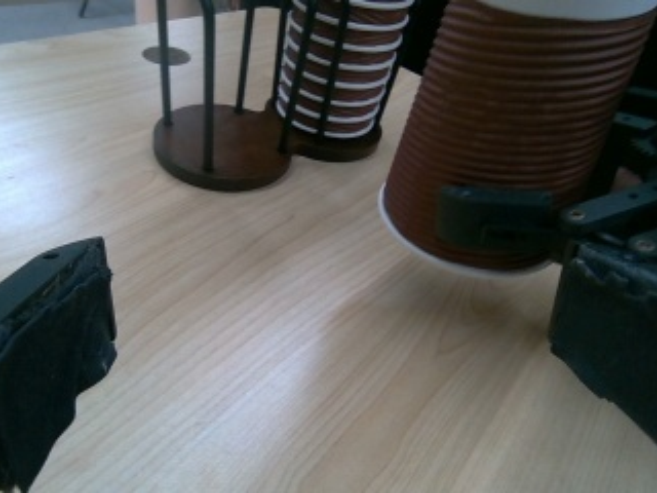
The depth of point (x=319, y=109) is 34.8 centimeters.
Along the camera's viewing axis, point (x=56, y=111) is 33.7 centimeters out.
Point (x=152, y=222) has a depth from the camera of 27.3 centimeters.
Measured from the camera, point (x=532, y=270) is 19.8 centimeters away.
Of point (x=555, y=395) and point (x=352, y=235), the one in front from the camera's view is point (x=555, y=395).
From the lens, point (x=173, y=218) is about 28.0 centimeters away.
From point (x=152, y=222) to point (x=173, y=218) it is 1.3 centimeters.
